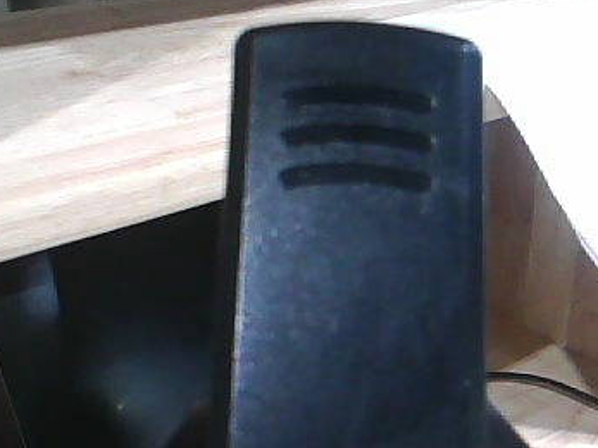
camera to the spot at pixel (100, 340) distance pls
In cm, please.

Depth: 58.3 cm.

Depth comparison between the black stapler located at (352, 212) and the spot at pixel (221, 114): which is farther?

It would be the spot at pixel (221, 114).

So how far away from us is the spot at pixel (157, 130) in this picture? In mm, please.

327 mm, roughly.

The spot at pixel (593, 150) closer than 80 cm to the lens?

yes

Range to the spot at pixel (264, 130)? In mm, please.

Approximately 98 mm.

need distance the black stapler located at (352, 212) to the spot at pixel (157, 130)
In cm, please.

My estimate is 24.0 cm.

